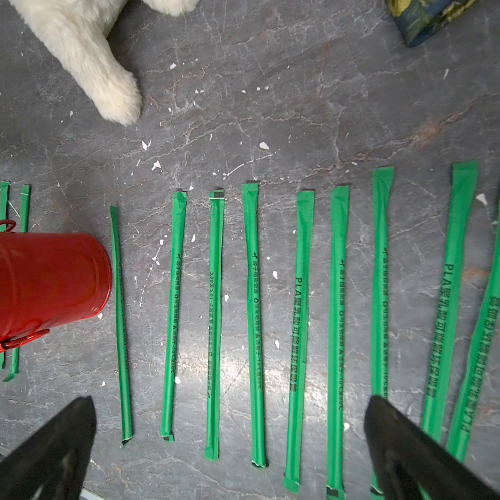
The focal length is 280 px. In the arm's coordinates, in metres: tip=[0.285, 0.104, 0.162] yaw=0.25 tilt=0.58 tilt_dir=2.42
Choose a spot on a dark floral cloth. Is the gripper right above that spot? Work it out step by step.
Dark floral cloth: pixel (413, 25)
Going straight down, the gripper lands at: (297, 317)
Error right in the image ≈ 0.080 m
Error up in the image ≈ 0.194 m
Image right, in the arm's axes = (cos(yaw), sin(yaw)) = (cos(0.25), sin(0.25)) = (0.969, 0.247)
Image up, in the arm's axes = (-sin(yaw), cos(yaw)) = (-0.247, 0.969)
Move = error right * image right + error up * image up = 0.080 * (0.969, 0.247) + 0.194 * (-0.247, 0.969) = (0.030, 0.208) m
Target = tip + move = (0.285, 0.104) + (0.030, 0.208) = (0.315, 0.312) m
Distance to move = sqrt(0.030^2 + 0.208^2) = 0.210 m
Lined up (within 0.02 m)? 0.210 >= 0.02, so no
